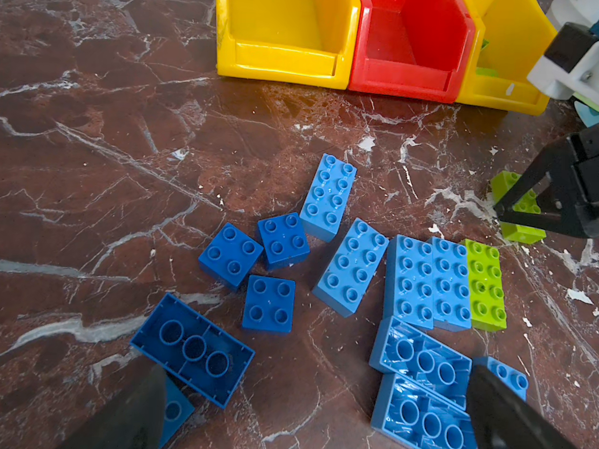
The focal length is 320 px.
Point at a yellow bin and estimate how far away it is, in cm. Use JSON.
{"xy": [289, 5], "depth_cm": 38.1}
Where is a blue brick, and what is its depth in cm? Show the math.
Pixel: (178, 338)
Opposite edges: (148, 318), (239, 381)
Size in the image = √((239 − 148)² + (381 − 318)²) = 111 px
True size ≈ 6.4 cm
Depth = focal length × true size / size in the image = 320 × 6.4 / 111 = 18.5 cm
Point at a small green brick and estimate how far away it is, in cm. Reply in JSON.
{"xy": [512, 233], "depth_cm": 30.8}
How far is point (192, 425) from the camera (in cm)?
19.0
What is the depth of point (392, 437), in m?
0.198
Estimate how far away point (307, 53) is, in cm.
28.9
